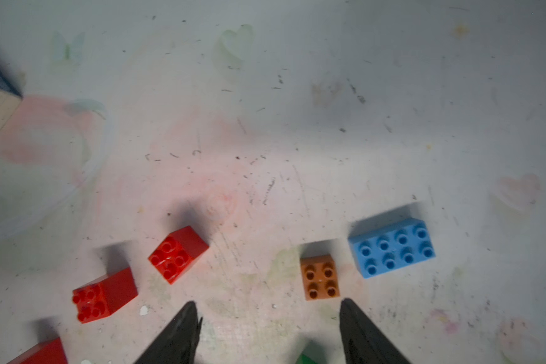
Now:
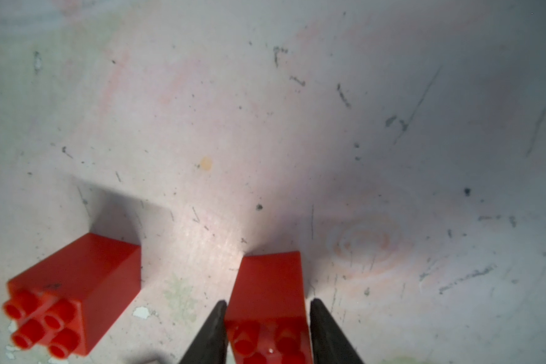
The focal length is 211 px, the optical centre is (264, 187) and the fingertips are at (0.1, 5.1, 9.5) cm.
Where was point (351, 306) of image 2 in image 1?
[234, 237]
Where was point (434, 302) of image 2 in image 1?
[266, 211]
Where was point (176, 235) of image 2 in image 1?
[142, 250]
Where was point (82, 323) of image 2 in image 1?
[103, 295]
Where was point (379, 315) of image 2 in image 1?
[250, 234]
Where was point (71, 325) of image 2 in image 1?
[99, 296]
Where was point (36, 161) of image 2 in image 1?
[78, 250]
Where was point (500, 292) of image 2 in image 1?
[287, 187]
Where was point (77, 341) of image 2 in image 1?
[104, 307]
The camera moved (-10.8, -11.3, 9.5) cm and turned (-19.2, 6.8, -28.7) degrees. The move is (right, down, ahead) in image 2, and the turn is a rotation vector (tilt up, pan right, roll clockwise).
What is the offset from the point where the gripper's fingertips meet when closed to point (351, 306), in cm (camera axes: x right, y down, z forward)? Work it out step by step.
Match in image 1: (234, 237)
Lens distortion: small
Without the rotation = (234, 237) rotated by (19.2, -6.8, 28.7) degrees = (206, 141)
Parallax in y = 141 - 306 = -165 px
Pixels from centre = 141 - 187 = -46 px
Depth = (focal length · move down - pixels from centre · move ahead) / parallax = (211 · (-11.3) - (-46) · 9.5) / (-165) = (-2384.3 - (-437)) / (-165) = -1947.3 / (-165) = 11.8 cm
Right of the camera ≈ 4.9 cm
Down from the camera ≈ 6.2 cm
From the fingertips = (right, down, depth) - fingertips = (4.9, 6.2, 11.8) - (0.1, 5.1, 9.5) = (4.8, 1.1, 2.3) cm
Between the fingers? no
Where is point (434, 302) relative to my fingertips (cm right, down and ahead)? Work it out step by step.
Match in image 1: (266, 211)
Lens distortion: small
Without the rotation = (266, 211) rotated by (19.2, -6.8, 28.7) degrees = (247, 134)
Parallax in x = 247 - 434 = -187 px
Pixels from centre = 247 - 264 = -17 px
Depth = (focal length · move right - pixels from centre · move ahead) / parallax = (211 · (-10.8) - (-17) · 9.5) / (-187) = (-2278.8 - (-161.5)) / (-187) = -2117.3 / (-187) = 11.3 cm
Right of the camera ≈ 9.2 cm
Down from the camera ≈ 5.8 cm
From the fingertips = (right, down, depth) - fingertips = (9.2, 5.8, 11.3) - (0.1, 5.1, 9.5) = (9.1, 0.7, 1.8) cm
Between the fingers? no
